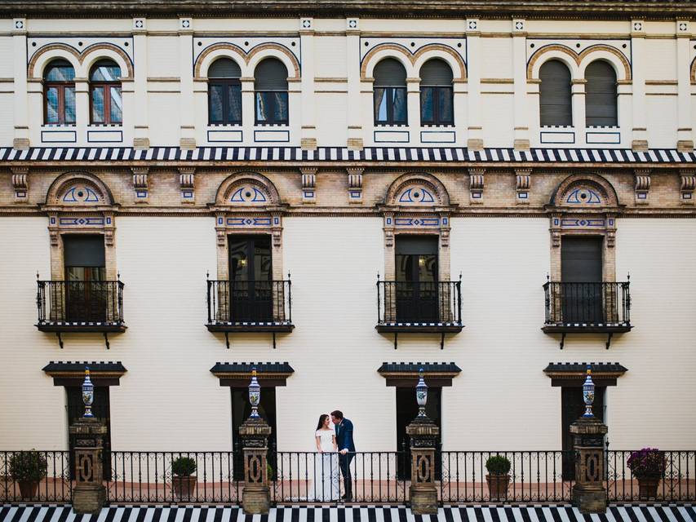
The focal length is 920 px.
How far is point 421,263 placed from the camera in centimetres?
2080

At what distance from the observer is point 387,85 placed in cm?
2100

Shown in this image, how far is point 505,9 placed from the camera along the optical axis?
20.7 metres

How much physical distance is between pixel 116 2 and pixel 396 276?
871 centimetres

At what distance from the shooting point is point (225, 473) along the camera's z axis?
2016 cm

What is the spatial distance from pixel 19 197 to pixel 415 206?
346 inches

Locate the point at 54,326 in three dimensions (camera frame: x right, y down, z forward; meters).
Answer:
(-6.35, 1.42, 19.80)

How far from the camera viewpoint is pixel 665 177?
68.3 feet

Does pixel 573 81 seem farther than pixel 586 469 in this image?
Yes

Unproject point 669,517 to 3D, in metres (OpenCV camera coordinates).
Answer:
(6.07, 4.84, 17.49)

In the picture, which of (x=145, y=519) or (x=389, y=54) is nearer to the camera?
(x=145, y=519)

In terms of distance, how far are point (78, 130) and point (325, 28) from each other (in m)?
6.00

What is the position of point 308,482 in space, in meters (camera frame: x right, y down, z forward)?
(-0.78, 4.32, 17.96)

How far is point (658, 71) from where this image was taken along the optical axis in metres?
21.1

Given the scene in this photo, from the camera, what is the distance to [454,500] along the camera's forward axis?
1786cm

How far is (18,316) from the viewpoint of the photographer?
20289 millimetres

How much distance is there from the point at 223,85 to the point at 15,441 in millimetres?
9169

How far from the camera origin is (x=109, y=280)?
66.5ft

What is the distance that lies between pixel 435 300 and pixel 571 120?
5198mm

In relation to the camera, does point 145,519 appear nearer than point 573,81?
Yes

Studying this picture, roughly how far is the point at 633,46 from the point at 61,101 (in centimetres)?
1304
